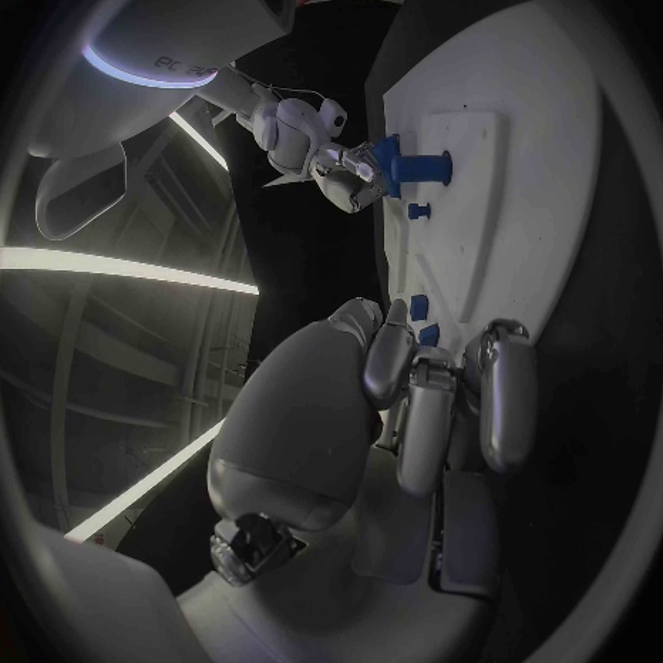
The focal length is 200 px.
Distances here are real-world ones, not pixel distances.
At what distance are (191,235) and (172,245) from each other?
41.7cm

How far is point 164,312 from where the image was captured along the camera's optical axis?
207.7 centimetres

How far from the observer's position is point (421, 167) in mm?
105

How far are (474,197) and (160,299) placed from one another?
9.961 feet

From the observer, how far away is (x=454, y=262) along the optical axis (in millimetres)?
123

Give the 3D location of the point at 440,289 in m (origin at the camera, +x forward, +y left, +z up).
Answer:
(0.162, -0.101, 0.031)

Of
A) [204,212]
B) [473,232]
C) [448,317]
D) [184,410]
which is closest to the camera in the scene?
[473,232]

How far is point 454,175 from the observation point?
0.322 feet

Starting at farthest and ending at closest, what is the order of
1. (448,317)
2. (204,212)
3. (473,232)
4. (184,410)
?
1. (204,212)
2. (184,410)
3. (448,317)
4. (473,232)

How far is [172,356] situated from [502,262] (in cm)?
325.9

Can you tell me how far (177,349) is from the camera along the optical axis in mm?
2363

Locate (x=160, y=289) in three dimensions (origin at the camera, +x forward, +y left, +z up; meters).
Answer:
(1.965, 2.267, 0.441)

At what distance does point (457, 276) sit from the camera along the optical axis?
121mm

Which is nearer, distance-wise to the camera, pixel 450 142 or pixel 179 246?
pixel 450 142

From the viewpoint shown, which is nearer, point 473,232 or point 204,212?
point 473,232

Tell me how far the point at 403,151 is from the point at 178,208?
3141mm

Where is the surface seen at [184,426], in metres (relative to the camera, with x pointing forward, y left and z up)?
(1.932, 1.854, -0.953)

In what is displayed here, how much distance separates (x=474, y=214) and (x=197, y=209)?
138.14 inches

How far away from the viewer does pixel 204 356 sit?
257.3cm

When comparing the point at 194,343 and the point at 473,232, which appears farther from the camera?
the point at 194,343

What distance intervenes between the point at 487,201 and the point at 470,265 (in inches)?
1.37

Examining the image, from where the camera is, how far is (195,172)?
7.097 feet

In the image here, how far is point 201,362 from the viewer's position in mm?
2520
